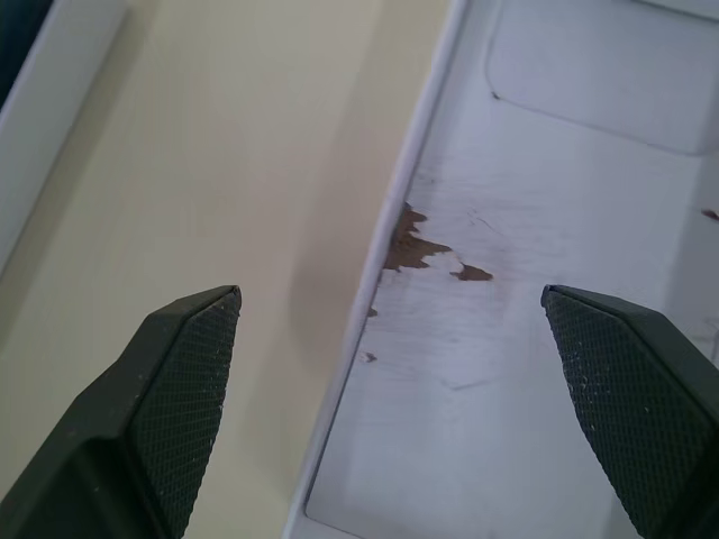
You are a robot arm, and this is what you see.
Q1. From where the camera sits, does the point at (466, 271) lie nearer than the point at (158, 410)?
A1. no

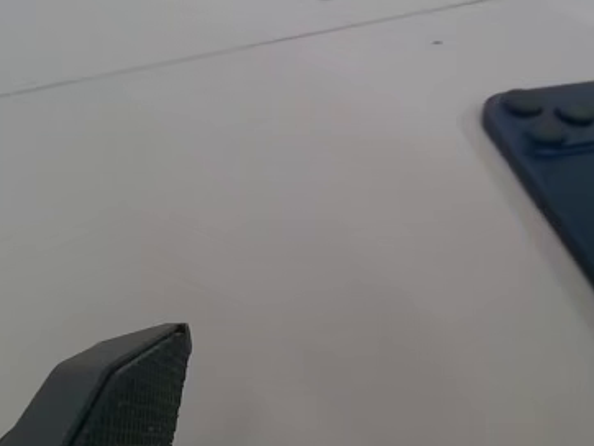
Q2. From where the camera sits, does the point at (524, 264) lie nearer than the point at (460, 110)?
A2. yes

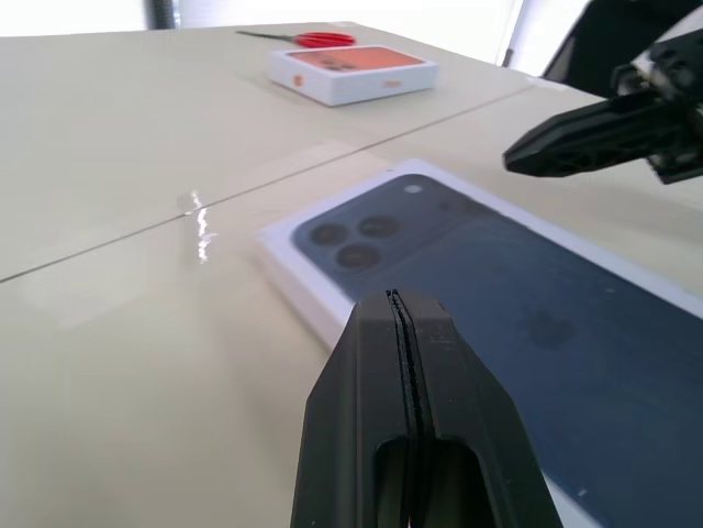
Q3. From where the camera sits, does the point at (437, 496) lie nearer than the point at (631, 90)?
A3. yes

